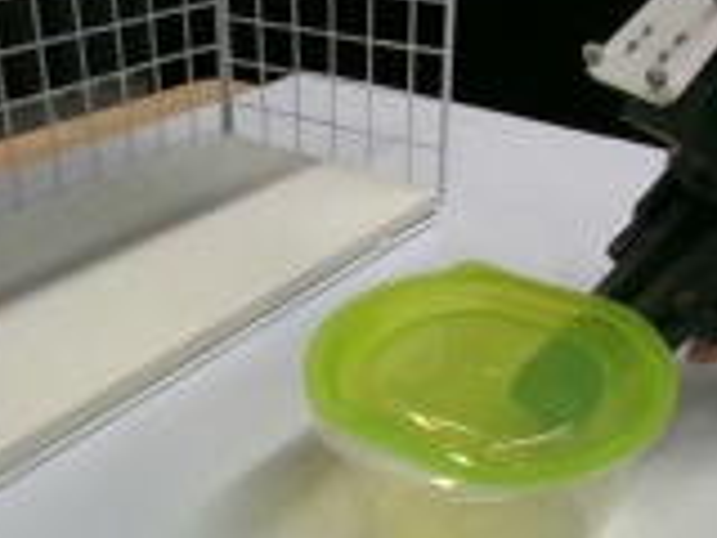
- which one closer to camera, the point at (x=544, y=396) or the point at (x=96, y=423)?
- The point at (x=544, y=396).
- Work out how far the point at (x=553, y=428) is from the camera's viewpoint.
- Approx. 27.5 cm.
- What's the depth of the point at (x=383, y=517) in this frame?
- Approx. 29.0 cm.
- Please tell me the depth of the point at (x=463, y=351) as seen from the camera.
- Approx. 30.2 cm.
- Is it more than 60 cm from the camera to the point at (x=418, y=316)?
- No.
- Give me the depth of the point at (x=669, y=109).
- Approx. 30.1 cm.
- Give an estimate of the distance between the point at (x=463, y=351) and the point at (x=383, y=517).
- Approx. 5.6 cm.
